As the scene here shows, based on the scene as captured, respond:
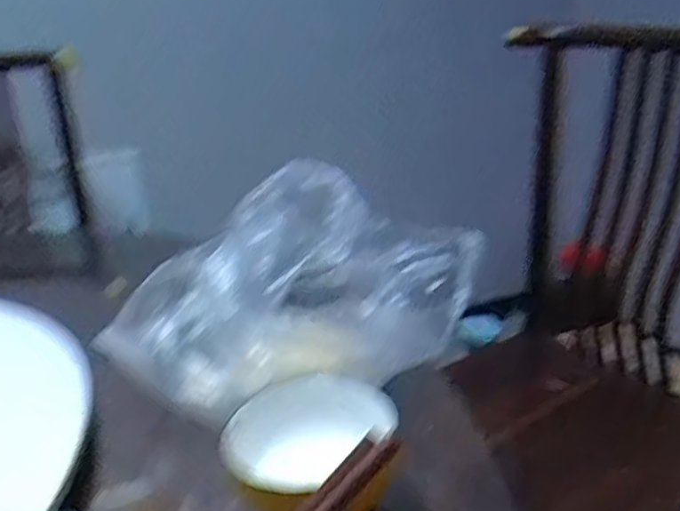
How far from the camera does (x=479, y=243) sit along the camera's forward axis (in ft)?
2.18

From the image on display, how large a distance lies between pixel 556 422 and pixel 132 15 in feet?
3.55

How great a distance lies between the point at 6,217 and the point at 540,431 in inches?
45.60

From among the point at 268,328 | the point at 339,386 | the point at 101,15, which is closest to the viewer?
the point at 339,386

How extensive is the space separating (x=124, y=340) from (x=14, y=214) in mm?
975

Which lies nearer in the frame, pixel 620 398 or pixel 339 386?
pixel 339 386

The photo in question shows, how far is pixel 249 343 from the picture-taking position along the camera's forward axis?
519mm

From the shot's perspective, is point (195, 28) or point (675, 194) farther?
point (675, 194)

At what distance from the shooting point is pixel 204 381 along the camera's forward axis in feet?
1.77

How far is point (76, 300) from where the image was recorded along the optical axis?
1.49m

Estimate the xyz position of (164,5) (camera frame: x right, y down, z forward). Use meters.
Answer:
(-0.284, -0.405, 1.094)

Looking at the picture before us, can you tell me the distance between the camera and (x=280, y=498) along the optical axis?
400mm

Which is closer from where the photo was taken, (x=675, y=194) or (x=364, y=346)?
(x=364, y=346)

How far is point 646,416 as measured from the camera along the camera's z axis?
1.49 metres

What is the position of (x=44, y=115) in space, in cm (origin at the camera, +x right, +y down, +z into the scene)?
(-55.9, -26.3, 127.3)

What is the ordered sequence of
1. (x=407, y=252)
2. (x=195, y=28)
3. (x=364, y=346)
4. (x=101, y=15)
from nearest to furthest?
(x=364, y=346)
(x=407, y=252)
(x=195, y=28)
(x=101, y=15)

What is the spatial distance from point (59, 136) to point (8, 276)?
36.7cm

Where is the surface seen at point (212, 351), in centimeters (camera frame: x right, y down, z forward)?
(-10.0, 7.5, 52.9)

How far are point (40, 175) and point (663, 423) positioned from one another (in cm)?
143.4

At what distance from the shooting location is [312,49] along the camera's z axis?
98.2 cm

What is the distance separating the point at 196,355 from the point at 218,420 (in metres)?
0.06

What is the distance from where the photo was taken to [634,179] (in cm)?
120.2

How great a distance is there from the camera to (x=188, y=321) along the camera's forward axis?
1.782 feet
